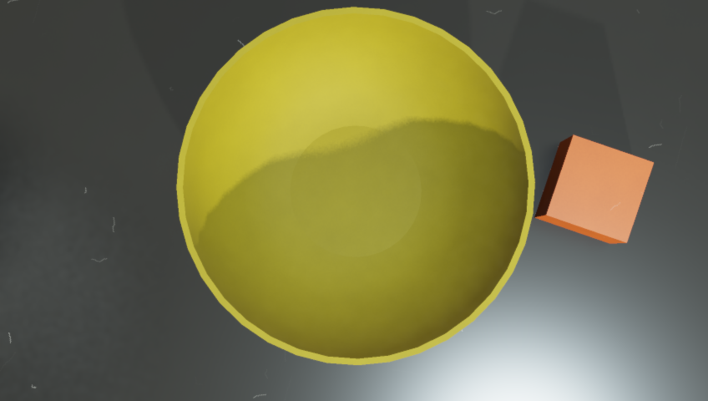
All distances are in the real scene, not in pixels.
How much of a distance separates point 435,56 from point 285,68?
7.5cm

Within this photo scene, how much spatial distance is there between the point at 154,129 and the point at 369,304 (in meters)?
0.14

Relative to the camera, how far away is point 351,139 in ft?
2.16

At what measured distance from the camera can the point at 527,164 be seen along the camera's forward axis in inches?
23.64

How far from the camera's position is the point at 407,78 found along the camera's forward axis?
0.64m

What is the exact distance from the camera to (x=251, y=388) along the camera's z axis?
0.66 metres

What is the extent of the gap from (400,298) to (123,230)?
14.8cm

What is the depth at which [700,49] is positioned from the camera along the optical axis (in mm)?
664

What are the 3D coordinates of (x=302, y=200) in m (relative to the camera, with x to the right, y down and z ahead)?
(-0.026, 0.000, 0.657)

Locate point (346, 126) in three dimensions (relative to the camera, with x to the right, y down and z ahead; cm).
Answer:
(-0.4, -3.8, 65.9)

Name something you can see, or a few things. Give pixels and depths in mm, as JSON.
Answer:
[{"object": "bowl", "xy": [356, 185], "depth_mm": 658}]

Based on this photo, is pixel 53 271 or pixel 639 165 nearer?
pixel 639 165

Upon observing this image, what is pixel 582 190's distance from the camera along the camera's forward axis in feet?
2.03

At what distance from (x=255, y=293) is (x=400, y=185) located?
9.5 centimetres

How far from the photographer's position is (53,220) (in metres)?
0.66

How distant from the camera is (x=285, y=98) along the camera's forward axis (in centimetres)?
64.7
